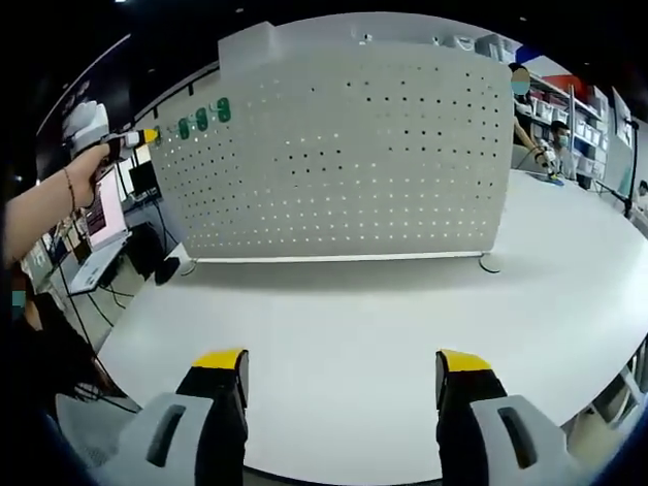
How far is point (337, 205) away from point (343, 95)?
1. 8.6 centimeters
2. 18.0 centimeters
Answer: 2
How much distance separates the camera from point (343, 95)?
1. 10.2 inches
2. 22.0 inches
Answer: 1
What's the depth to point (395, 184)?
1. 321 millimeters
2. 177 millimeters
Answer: 1
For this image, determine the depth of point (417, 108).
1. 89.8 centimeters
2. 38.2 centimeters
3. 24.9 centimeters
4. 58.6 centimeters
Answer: 3
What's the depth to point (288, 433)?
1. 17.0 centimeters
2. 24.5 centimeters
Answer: 1
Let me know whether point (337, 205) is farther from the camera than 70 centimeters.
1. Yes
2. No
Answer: 2
